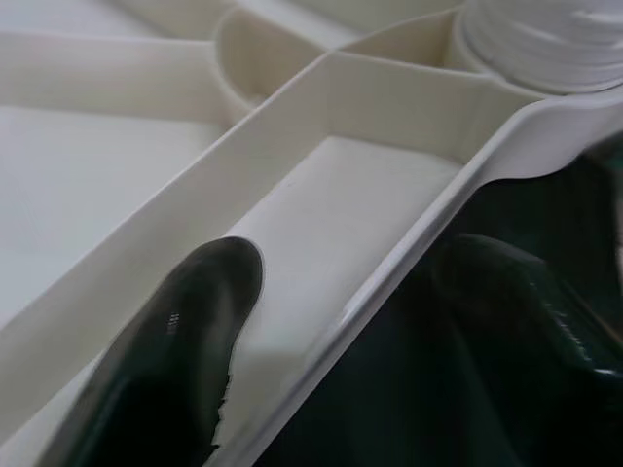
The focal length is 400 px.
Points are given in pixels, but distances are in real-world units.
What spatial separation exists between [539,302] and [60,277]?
98mm

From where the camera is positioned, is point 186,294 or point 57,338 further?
point 57,338

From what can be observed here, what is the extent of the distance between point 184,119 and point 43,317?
0.093 meters

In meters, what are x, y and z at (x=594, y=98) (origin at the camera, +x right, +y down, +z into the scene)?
(0.080, -0.038, 0.111)

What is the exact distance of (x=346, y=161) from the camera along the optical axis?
0.144m

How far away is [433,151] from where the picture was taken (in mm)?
143

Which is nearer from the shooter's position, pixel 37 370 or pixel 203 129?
pixel 37 370

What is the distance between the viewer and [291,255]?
0.121 metres

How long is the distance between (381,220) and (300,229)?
1.03 inches

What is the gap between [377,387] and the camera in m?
0.096

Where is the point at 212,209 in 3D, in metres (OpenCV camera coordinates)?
(-0.030, -0.007, 0.119)

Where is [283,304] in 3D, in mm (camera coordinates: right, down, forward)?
(-8, 19, 110)

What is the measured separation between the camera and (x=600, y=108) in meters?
0.113

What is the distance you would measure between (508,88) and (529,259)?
0.061 meters

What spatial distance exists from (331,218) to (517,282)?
6.9 centimetres

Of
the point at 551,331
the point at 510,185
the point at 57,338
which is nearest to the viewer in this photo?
the point at 551,331

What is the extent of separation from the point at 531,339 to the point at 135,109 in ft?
0.518

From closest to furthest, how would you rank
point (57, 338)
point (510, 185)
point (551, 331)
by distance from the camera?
point (551, 331) → point (57, 338) → point (510, 185)

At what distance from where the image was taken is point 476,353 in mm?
81

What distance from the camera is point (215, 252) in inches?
3.31

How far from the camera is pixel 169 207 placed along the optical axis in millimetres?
106

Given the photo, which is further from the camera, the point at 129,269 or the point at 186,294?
the point at 129,269

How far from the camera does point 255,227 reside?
5.04 inches
